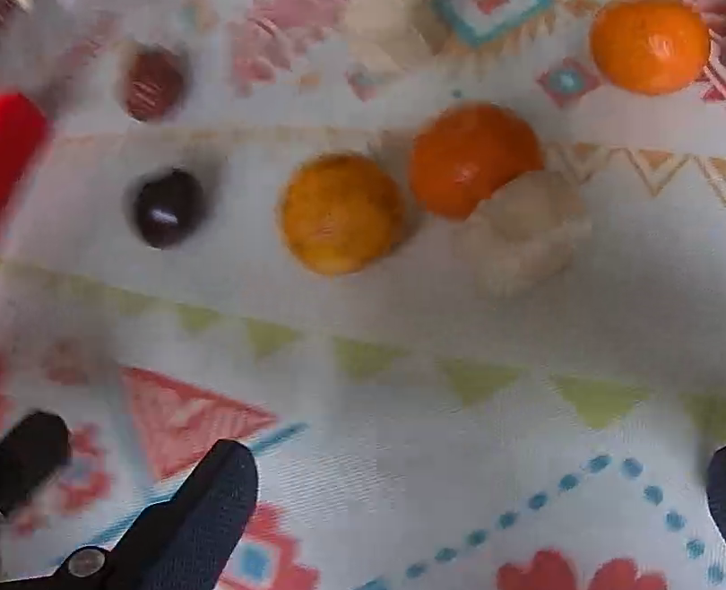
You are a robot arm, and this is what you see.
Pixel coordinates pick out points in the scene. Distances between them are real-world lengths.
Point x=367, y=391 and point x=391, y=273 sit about 3.4 cm from each other.
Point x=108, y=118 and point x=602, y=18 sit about 23.4 cm from each other.
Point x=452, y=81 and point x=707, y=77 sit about 8.8 cm from each other.
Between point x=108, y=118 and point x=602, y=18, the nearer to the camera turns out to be point x=602, y=18.
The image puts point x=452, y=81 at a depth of 17.9 cm.
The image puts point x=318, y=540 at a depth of 13.1 cm.
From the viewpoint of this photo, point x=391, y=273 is 15.5 cm away.
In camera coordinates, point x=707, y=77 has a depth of 14.5 cm.
